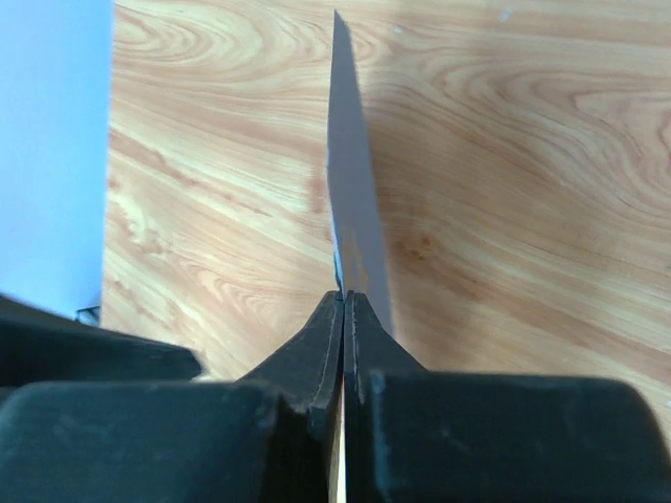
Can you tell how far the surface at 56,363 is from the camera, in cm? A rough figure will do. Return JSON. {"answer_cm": 16}
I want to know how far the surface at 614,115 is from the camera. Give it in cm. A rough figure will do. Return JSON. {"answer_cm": 20}
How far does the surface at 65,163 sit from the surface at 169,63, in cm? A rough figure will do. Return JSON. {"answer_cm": 22}
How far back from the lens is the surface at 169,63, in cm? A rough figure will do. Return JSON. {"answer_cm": 42}
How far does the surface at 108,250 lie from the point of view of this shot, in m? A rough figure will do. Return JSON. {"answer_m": 0.55}
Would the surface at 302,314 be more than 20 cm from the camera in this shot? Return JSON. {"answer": true}
